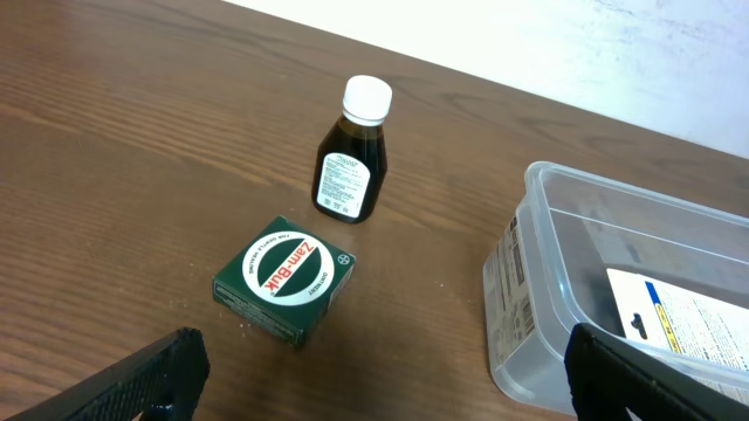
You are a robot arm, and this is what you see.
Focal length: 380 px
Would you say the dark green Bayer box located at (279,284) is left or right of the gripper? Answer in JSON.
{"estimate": "left"}

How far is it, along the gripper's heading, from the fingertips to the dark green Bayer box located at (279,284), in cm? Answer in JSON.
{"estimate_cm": 11.5}

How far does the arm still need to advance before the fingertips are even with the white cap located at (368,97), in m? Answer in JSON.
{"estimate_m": 0.178}

